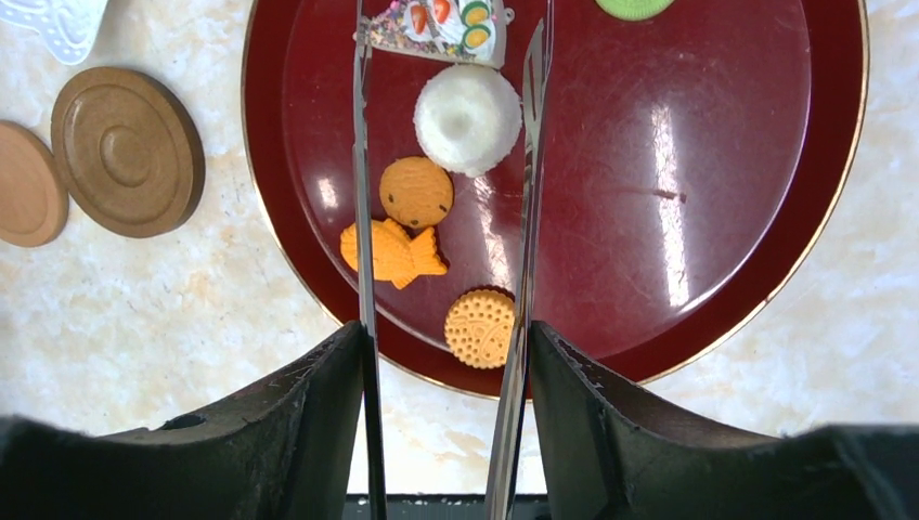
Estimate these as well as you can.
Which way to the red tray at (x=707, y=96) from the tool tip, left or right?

right

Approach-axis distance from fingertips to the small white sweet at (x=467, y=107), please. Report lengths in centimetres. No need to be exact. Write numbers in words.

twelve centimetres

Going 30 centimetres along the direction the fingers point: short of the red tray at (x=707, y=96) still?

no

